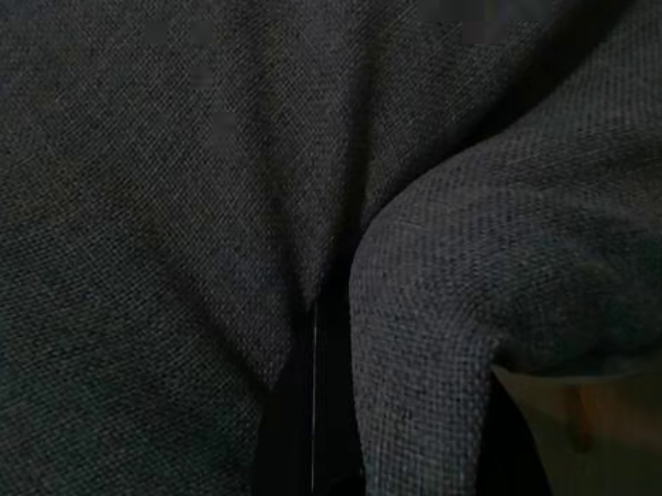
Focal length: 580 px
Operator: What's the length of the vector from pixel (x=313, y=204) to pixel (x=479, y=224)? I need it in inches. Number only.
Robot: 1.1
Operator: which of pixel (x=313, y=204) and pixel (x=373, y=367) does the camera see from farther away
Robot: pixel (x=313, y=204)
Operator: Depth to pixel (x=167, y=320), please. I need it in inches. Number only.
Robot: 3.4
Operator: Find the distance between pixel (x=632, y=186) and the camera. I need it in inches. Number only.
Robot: 3.3
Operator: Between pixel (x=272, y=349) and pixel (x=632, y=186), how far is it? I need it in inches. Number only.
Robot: 2.3
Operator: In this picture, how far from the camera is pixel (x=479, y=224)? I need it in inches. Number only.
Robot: 2.9
